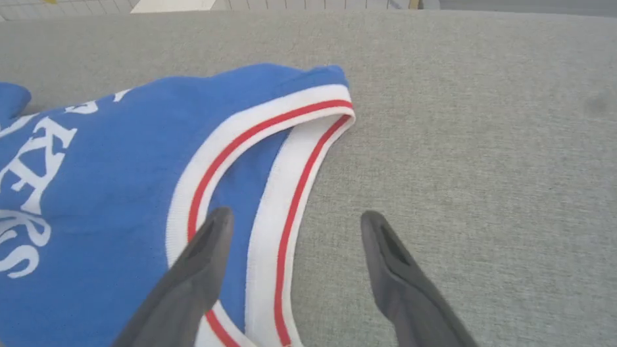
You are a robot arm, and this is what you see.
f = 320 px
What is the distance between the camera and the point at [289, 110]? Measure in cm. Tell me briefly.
18.0 centimeters.
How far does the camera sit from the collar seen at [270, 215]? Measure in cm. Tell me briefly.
Its depth is about 17.7 centimeters.
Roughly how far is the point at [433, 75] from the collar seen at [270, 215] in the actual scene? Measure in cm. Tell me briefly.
About 15.8 centimeters apart.
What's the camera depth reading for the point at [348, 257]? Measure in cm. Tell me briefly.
It's 16.4 centimeters away.
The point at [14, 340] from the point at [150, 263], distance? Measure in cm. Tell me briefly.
8.1 centimeters or so.
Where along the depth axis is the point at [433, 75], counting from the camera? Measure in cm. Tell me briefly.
Approximately 24.2 centimeters.
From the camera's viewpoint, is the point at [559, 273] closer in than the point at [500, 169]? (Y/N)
Y
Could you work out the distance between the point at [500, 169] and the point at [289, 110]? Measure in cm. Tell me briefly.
Looks like 12.4 centimeters.
